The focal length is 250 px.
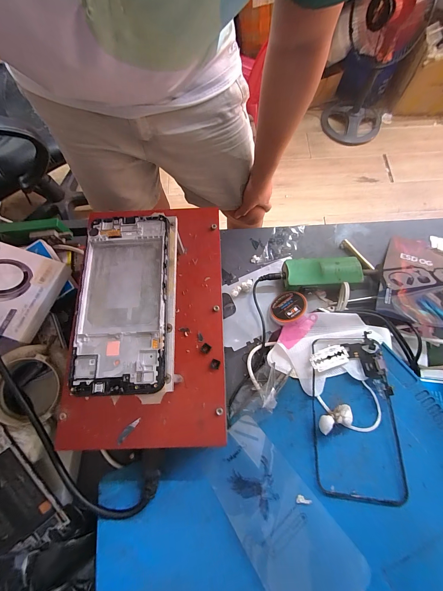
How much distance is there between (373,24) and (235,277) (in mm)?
1357

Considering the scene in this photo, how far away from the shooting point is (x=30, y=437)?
26.8 centimetres

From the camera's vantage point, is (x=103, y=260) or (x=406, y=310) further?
(x=406, y=310)

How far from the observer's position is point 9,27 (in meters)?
0.203

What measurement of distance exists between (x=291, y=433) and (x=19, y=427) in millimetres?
286

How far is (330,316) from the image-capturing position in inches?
12.02

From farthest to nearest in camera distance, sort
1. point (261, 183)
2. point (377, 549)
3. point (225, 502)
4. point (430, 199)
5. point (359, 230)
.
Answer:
point (430, 199)
point (261, 183)
point (359, 230)
point (225, 502)
point (377, 549)

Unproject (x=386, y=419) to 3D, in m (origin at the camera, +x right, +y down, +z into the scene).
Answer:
(0.160, 0.121, 0.248)

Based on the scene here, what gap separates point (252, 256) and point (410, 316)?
0.687ft

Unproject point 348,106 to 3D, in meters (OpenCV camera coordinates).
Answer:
(0.698, -1.035, 1.398)

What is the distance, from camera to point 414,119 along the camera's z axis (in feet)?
4.764

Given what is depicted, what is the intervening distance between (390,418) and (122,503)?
0.276 meters

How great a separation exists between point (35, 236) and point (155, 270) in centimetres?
23.6

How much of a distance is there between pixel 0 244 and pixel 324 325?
1.362 ft

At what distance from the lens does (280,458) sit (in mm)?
258

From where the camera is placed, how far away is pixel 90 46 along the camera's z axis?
9.00 inches

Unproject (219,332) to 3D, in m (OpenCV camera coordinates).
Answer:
(-0.002, 0.038, 0.265)

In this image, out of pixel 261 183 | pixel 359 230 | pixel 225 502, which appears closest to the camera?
pixel 225 502

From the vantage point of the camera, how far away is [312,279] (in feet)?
1.087

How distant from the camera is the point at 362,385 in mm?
272

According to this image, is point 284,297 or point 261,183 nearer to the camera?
point 284,297

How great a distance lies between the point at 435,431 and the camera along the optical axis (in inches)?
9.47
